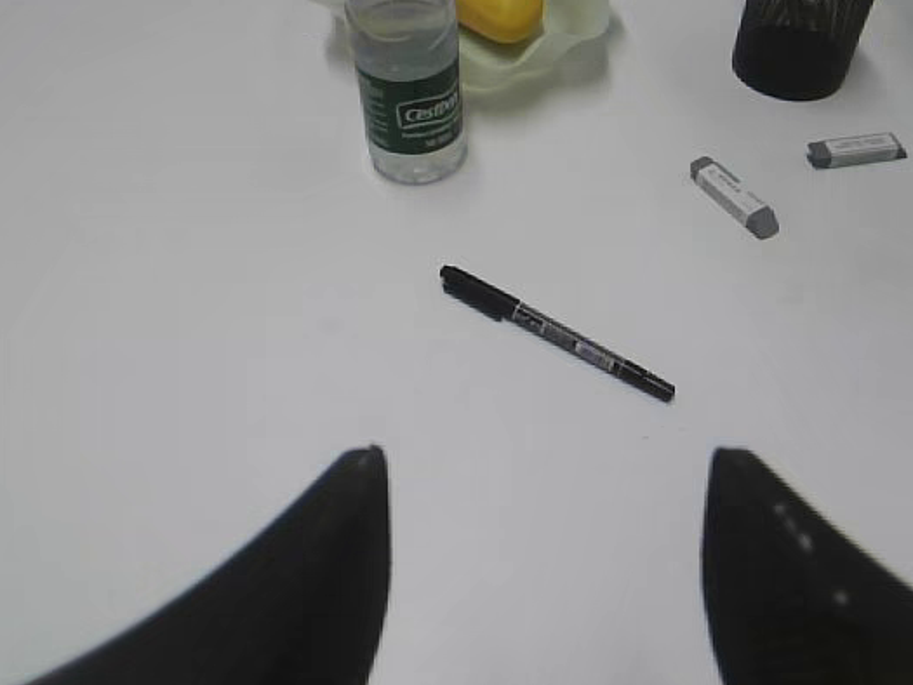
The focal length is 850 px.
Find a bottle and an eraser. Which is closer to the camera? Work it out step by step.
Bottle: at (404, 32), depth ~ 43.9 cm
Eraser: at (712, 176), depth ~ 51.2 cm
Comparison: 43.9 < 51.2
Closer: bottle
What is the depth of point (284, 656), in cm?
7.7
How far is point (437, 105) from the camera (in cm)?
47.4
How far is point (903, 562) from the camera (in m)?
0.371
